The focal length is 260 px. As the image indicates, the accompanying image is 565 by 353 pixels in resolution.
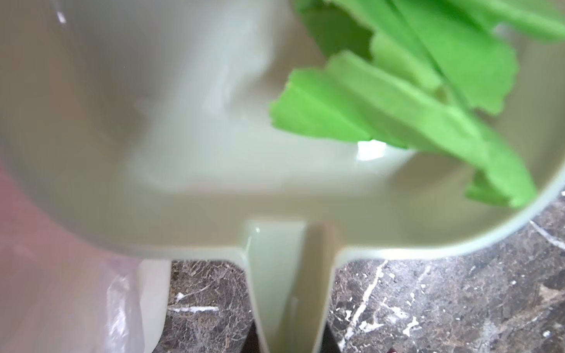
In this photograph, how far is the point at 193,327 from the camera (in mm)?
274

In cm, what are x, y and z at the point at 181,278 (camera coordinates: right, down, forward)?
(-10.2, 9.7, 26.5)

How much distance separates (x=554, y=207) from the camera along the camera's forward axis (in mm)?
194

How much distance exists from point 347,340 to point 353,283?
0.187 ft

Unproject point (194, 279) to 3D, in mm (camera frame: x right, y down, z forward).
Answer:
(-88, 97, 263)

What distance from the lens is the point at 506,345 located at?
219mm

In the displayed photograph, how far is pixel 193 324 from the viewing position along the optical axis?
0.897 feet

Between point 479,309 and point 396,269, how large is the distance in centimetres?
7.8

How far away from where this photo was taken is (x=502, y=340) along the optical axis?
0.718 ft

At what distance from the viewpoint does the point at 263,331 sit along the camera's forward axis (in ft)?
0.23

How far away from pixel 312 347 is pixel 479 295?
8.95 inches

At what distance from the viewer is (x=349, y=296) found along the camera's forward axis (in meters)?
0.24

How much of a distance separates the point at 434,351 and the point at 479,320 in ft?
0.16

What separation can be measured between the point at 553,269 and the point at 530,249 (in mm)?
24

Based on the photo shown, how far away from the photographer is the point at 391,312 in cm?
23.2

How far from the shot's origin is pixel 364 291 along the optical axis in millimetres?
233

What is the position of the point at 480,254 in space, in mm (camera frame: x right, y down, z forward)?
(164, 61, 209)
